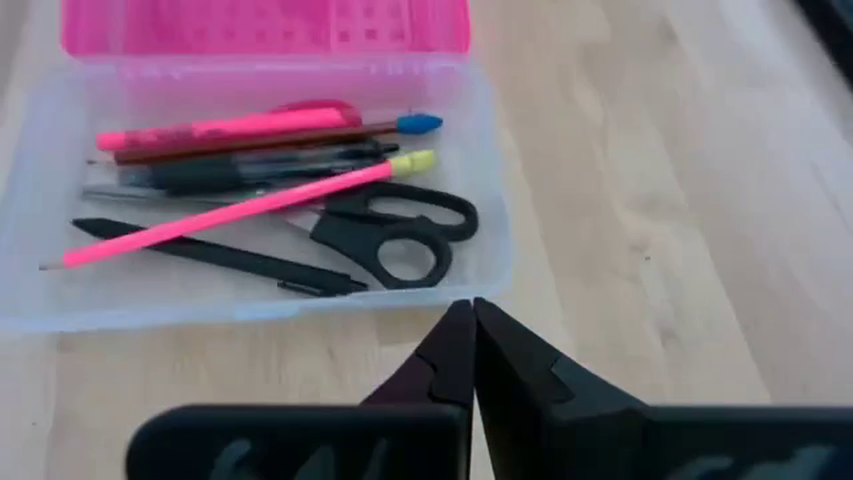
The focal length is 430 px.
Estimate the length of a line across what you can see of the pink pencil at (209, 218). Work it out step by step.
Actual size ≈ 18.7 cm
Opposite edges: (40, 266), (434, 157)
Size in the image = √((434 - 40)² + (266 - 157)²) = 409 px
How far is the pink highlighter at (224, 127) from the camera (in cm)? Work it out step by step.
Actual size ≈ 12.5 cm
Opposite edges: (98, 142), (349, 114)
Size in the image = √((349 - 98)² + (142 - 114)²) = 253 px
Distance = focal length · actual size / size in the image = 430 · 12.5 / 253 = 21.2 cm
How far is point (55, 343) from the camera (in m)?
0.18
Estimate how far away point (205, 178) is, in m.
0.21
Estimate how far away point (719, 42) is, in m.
0.30
